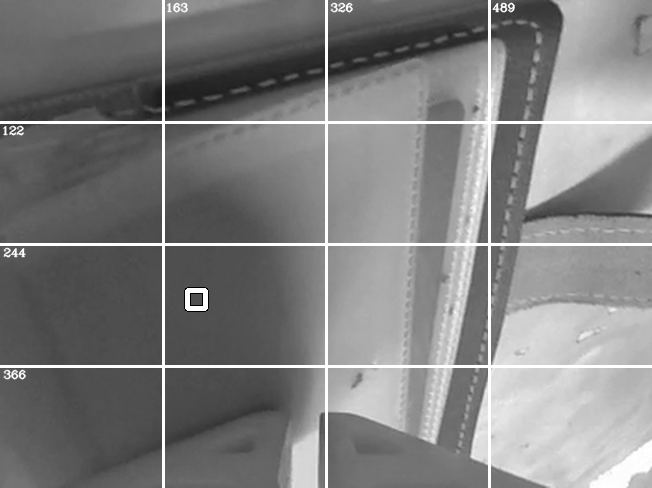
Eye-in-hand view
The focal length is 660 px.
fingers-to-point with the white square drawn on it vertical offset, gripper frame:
1.1 in up.
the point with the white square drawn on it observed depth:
3.0 in.
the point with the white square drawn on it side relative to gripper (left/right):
Left.
